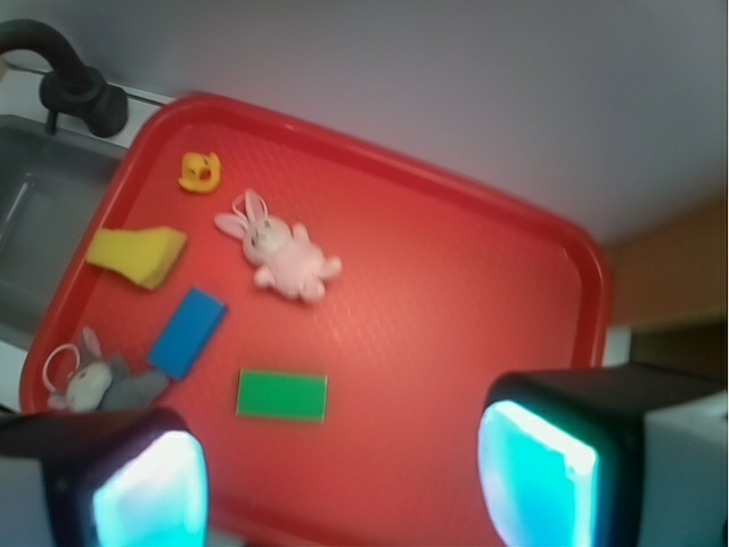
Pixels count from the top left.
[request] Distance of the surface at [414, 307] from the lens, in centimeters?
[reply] Depth: 28.9 cm.
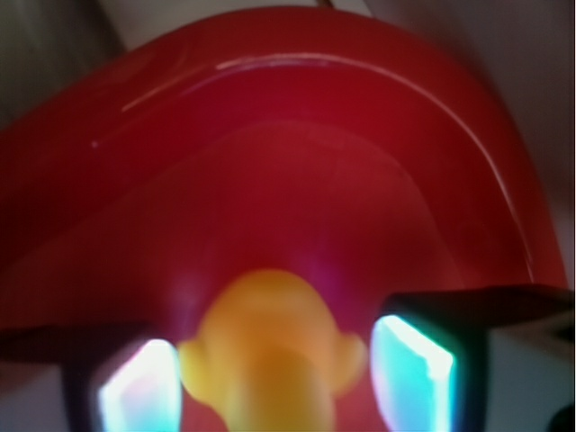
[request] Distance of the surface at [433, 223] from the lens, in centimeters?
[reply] Depth: 7.6 cm.
